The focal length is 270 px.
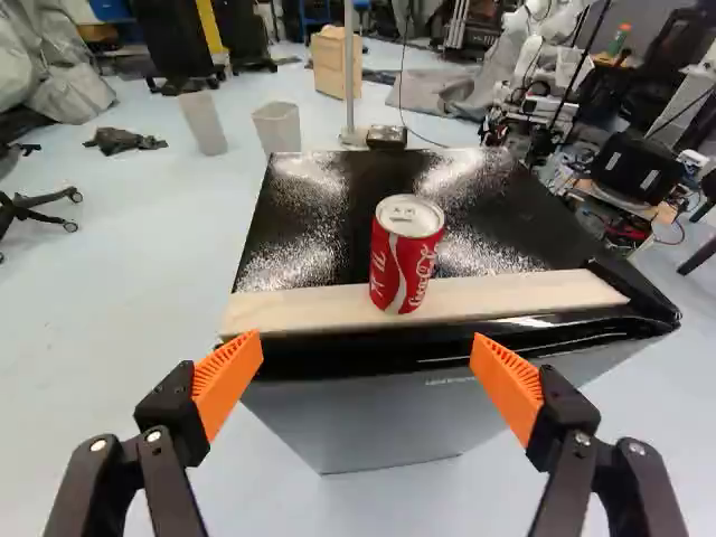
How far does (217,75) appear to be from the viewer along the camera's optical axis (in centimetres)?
358.3

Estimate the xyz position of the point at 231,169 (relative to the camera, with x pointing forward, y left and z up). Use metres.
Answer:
(2.075, 1.073, 0.869)

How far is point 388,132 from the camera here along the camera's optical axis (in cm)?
234.7

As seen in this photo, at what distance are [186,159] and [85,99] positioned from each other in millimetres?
2016

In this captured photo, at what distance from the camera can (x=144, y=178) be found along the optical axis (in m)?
1.955

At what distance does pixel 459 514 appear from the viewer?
0.785m

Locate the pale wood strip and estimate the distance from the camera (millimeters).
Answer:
(525,299), 287 millimeters

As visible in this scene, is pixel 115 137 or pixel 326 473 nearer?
pixel 326 473

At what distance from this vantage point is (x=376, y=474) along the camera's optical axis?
0.829 m

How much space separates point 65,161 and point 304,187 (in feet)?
9.966

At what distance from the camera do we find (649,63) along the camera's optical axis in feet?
5.438

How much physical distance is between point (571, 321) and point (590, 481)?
235 millimetres

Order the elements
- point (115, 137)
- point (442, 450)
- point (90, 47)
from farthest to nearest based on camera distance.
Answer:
point (90, 47), point (115, 137), point (442, 450)

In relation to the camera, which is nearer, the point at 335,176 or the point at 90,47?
the point at 335,176

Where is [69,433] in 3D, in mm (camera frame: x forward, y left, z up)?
(860, 1009, -516)

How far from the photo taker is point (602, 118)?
7.694 feet

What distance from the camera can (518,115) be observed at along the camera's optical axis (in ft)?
6.198

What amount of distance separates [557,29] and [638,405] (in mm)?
2215
